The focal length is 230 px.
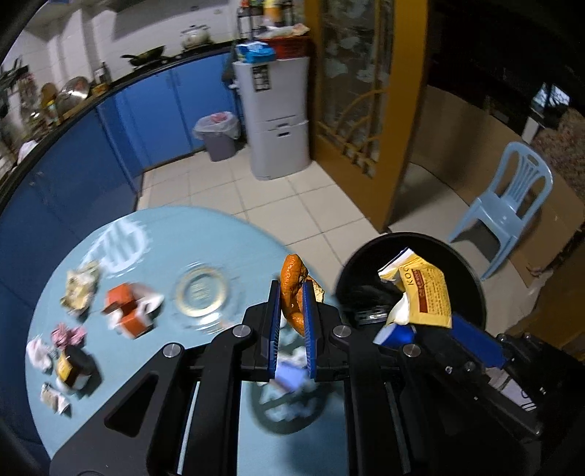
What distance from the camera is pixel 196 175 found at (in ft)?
4.598

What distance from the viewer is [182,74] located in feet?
3.555

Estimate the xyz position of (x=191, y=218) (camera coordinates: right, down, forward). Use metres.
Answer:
(-0.141, -0.025, 0.296)

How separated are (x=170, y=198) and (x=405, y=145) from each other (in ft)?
4.301

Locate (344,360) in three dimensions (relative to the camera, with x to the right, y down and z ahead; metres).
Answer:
(0.018, 0.042, 0.066)

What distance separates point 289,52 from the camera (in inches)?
30.40

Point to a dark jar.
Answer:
[73,370]

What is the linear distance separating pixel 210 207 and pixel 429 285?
120.8 cm

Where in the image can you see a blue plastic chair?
(508,205)

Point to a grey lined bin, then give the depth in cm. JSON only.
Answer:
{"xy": [218, 136], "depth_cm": 133.8}

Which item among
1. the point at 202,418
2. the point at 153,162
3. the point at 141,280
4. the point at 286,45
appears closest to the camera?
the point at 202,418

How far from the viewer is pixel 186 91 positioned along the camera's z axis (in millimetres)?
1187

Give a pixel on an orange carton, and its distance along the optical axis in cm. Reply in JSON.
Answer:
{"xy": [126, 309], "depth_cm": 19.1}

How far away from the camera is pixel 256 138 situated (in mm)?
1111

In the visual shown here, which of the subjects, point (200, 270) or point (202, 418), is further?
point (200, 270)

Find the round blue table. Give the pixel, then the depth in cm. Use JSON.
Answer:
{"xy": [165, 234], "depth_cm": 28.0}

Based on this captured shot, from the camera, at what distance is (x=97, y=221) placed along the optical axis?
743mm

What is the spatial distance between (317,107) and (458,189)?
3.355 feet

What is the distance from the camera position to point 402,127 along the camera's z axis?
2.055ft

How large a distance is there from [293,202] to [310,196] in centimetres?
10.0

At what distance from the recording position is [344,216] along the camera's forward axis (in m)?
1.089

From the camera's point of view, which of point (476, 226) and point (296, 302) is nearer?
point (296, 302)

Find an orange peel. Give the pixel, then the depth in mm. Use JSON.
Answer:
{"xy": [294, 278], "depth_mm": 115}
